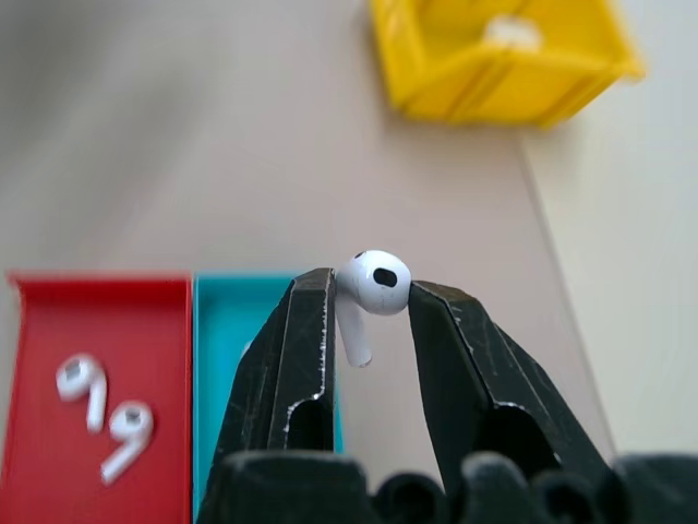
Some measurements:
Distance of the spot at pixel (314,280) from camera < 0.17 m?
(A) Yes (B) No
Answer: A
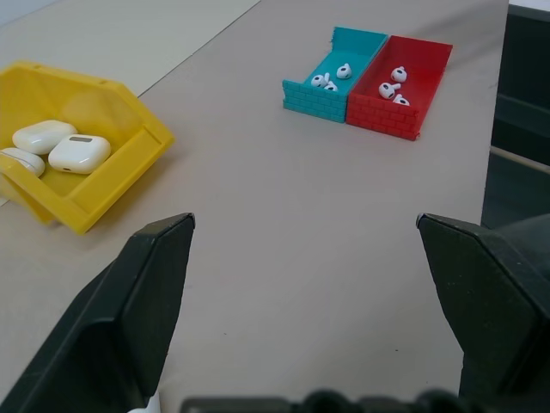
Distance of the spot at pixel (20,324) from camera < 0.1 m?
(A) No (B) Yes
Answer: A
